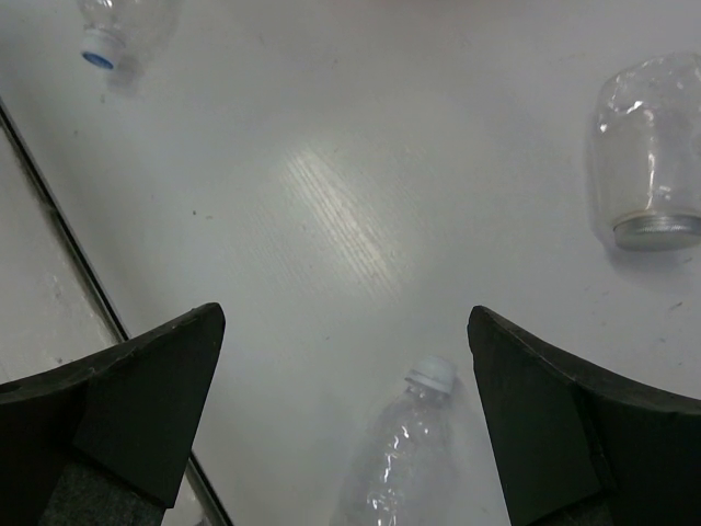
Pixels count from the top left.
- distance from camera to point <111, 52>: 37.9 cm.
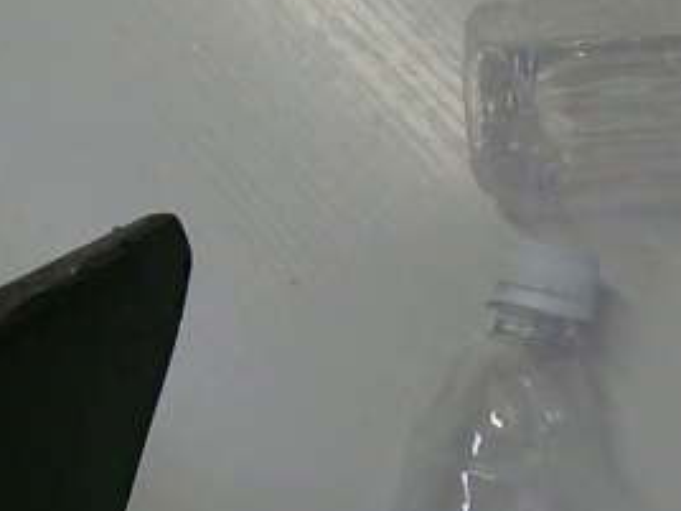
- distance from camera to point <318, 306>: 35.4 cm.
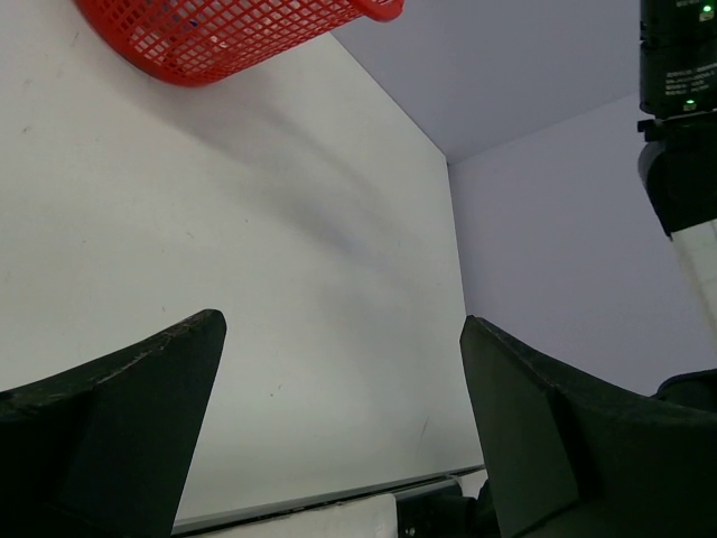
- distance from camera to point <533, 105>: 93.3 cm.
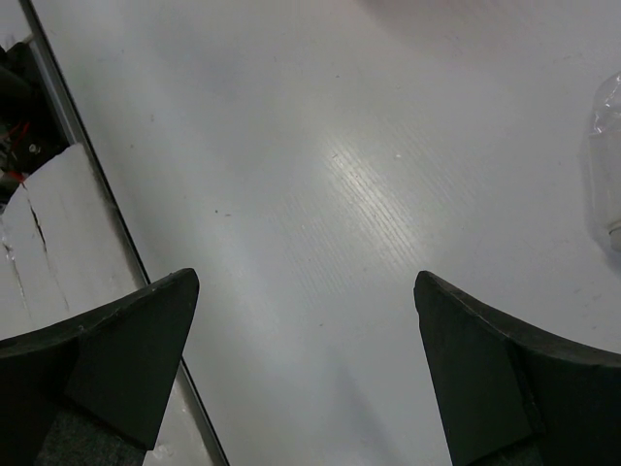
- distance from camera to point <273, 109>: 39.9 cm.
